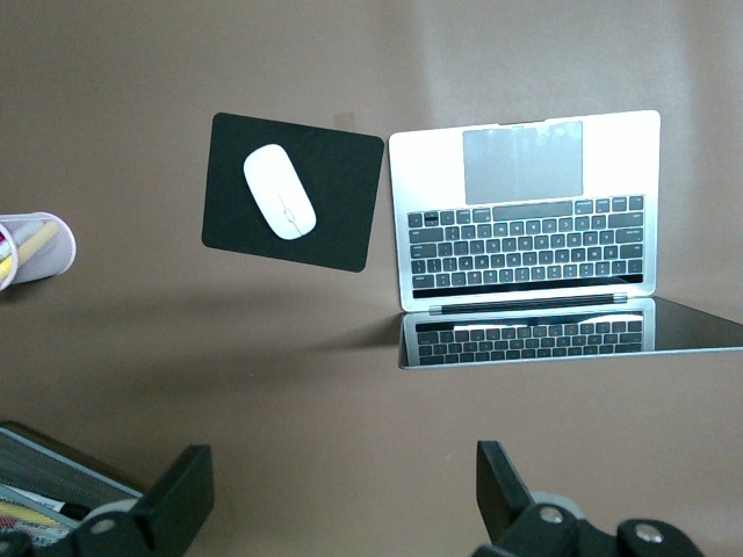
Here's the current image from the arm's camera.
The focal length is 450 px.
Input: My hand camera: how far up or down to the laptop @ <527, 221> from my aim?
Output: Up 10.3 centimeters.
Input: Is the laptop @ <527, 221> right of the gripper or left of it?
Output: Right.
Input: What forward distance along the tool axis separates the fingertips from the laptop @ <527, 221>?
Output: 37.1 centimeters.
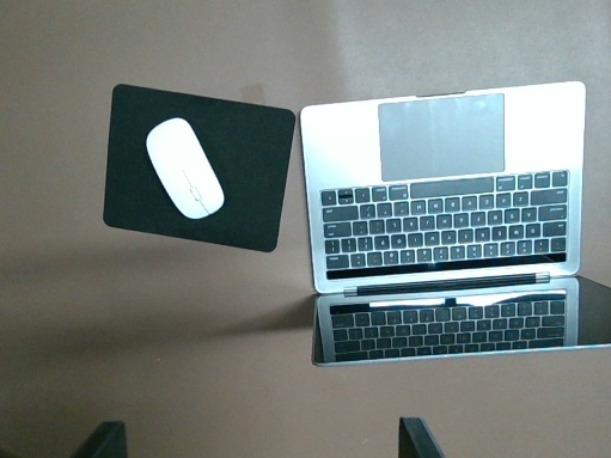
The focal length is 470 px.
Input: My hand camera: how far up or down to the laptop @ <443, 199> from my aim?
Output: Up 9.3 centimeters.
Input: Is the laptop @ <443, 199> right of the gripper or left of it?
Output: Right.
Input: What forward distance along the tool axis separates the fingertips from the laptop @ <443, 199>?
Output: 36.1 centimeters.
